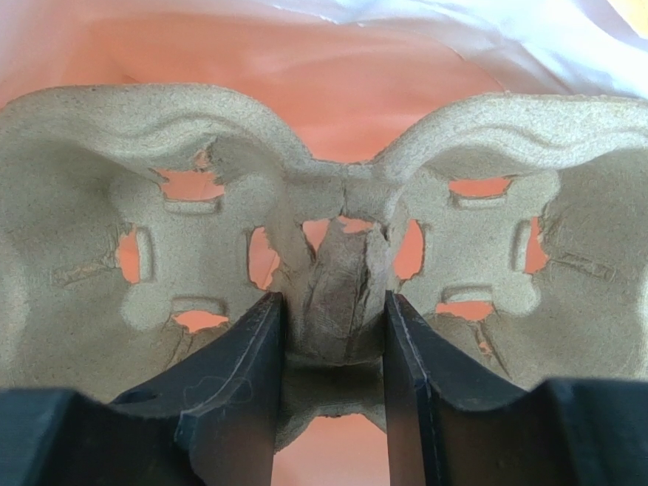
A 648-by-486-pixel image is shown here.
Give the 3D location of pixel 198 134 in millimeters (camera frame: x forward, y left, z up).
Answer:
(118, 31, 27)

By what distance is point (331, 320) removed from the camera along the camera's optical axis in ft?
0.406

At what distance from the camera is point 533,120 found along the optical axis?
12.1cm

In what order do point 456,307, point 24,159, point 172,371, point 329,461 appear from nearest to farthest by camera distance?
1. point 172,371
2. point 24,159
3. point 456,307
4. point 329,461

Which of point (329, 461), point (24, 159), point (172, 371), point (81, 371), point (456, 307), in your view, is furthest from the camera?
point (329, 461)

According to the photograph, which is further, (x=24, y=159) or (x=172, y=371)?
(x=24, y=159)

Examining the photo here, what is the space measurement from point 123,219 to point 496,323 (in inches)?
5.34

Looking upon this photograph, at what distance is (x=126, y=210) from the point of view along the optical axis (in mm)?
154

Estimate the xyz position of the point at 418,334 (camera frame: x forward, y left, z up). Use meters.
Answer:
(0.103, -0.021, -0.020)

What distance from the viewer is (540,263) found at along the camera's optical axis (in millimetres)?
170

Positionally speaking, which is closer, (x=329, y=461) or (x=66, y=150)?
(x=66, y=150)

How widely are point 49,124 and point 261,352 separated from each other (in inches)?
3.00

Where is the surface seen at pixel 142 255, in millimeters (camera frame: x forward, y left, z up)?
(159, 61, -4)

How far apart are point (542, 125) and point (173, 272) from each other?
0.121 meters

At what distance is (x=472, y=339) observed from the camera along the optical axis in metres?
0.171

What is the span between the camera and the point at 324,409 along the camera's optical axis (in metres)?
0.130

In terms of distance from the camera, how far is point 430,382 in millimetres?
78

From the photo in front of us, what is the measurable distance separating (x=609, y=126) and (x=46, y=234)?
0.516 feet

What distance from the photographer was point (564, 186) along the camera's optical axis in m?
0.156

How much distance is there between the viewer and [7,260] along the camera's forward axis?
126 mm

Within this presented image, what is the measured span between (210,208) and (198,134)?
39 mm

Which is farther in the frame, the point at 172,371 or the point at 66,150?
the point at 66,150

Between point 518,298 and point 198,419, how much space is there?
0.143 metres
